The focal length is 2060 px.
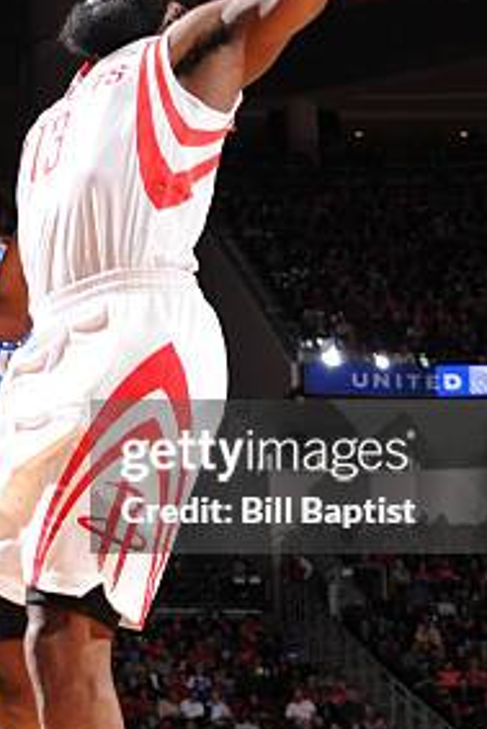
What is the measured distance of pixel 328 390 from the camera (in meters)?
23.0

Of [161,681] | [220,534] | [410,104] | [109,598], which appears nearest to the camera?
[109,598]

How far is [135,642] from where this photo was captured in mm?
21264

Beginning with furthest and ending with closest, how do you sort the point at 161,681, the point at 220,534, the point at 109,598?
the point at 161,681 → the point at 220,534 → the point at 109,598

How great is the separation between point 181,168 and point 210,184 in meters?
0.14

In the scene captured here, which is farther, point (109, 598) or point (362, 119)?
point (362, 119)

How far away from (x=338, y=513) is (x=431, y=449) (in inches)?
351

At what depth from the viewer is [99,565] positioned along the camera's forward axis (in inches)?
133

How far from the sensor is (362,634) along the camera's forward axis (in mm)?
21532

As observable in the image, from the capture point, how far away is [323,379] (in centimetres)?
2318

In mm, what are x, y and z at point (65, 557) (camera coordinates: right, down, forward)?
(-290, 314, 3381)

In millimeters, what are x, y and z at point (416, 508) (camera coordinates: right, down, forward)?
(1557, 1297, 18765)

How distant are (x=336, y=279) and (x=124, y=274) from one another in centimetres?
2171

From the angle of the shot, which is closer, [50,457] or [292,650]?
[50,457]

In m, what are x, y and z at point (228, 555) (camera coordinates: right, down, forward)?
(-0.18, 2.17, 23.69)

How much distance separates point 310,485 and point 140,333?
810cm

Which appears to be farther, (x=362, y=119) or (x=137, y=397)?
(x=362, y=119)

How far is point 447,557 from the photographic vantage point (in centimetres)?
2323

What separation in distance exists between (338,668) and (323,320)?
488 cm

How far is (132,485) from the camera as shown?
3445mm

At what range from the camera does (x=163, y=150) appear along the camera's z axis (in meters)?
3.57

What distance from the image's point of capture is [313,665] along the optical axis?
21.3m

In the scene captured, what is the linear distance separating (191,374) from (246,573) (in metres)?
19.3
